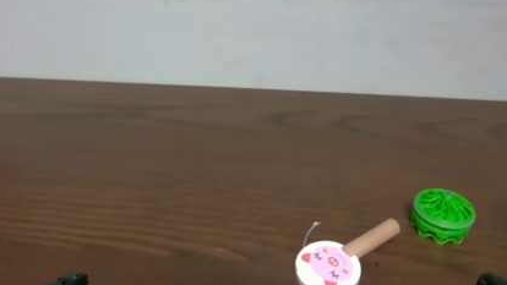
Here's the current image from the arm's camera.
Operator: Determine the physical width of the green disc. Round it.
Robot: Around 5 cm.
